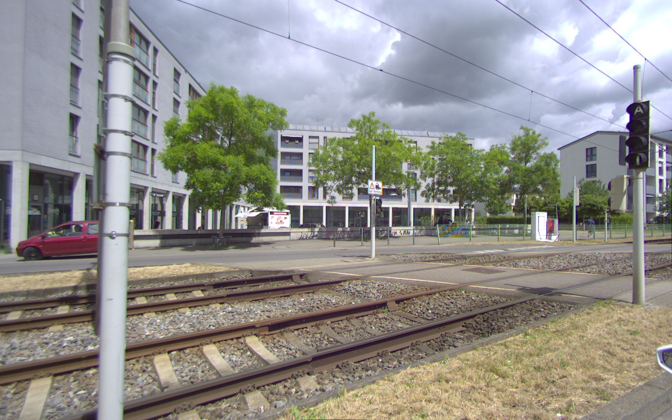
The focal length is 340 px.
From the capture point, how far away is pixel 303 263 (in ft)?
35.5

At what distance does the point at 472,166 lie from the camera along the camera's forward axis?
24773 millimetres

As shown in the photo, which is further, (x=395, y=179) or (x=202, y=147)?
(x=395, y=179)

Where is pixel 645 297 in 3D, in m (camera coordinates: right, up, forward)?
(5.49, -1.46, 6.17)

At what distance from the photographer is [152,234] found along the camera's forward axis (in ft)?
66.0

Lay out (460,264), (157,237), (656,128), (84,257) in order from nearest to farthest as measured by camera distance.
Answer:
(460,264), (84,257), (157,237), (656,128)

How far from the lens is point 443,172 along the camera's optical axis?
25827 mm

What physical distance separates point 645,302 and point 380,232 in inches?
764

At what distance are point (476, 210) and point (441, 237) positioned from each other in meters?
58.3

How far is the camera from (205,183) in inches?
605

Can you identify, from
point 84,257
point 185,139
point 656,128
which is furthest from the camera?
point 656,128

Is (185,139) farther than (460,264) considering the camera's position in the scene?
Yes

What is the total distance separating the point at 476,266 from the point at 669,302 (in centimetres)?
437

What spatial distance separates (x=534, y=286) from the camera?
7.19 m

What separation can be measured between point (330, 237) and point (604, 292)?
53.9 ft

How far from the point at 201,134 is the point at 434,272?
13019 mm

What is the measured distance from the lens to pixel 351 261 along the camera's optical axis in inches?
446

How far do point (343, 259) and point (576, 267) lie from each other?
6995 mm

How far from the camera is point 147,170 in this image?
1124 inches

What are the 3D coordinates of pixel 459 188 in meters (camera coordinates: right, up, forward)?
(8.81, 1.65, 25.01)

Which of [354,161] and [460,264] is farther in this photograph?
[354,161]

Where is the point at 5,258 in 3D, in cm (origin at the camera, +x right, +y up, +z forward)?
(-1257, -168, 1300)

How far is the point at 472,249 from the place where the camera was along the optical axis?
15.2 m
